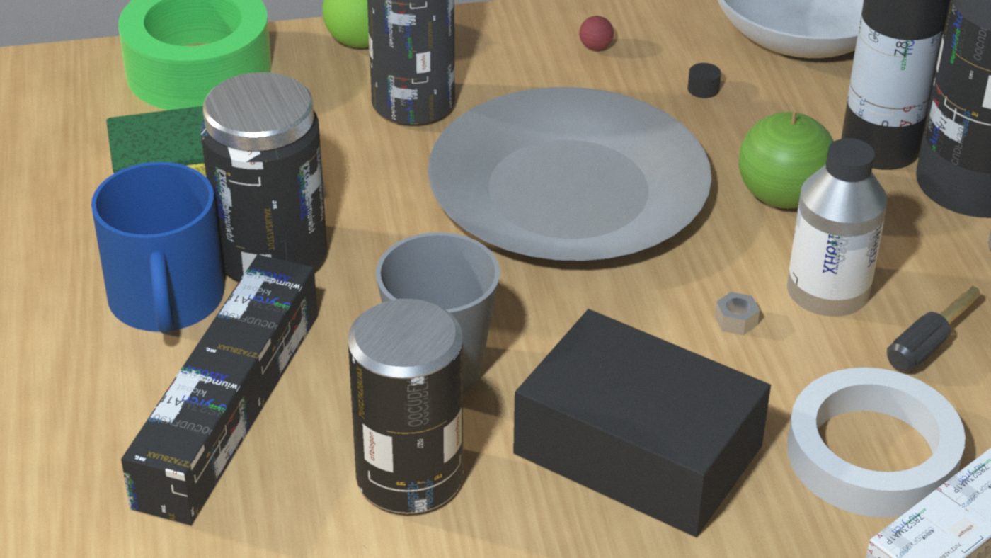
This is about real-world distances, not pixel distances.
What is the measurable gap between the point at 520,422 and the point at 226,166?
0.259 metres

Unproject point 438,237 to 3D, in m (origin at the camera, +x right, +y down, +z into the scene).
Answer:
(-0.036, -0.027, 1.191)

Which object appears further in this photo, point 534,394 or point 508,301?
point 508,301

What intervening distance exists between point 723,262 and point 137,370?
0.410 m

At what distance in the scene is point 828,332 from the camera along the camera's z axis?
1.250 m

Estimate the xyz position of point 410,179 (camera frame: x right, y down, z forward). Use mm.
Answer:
(-63, -73, 1372)

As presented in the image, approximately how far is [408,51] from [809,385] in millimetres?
402

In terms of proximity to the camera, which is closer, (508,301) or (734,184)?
(508,301)

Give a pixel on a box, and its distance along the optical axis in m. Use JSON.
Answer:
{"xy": [640, 420], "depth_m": 1.108}

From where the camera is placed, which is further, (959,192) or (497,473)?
(959,192)

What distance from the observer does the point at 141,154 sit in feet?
4.372

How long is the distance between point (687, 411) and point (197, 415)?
29.5 centimetres

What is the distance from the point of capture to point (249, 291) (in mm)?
1207

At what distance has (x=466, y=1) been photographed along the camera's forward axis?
6.085 feet

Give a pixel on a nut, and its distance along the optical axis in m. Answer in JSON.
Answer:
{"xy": [740, 319], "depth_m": 1.239}

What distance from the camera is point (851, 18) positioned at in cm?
153.1

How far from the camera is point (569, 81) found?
4.818 ft

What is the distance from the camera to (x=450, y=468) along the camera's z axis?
1111mm

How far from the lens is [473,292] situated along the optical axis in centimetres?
120.2
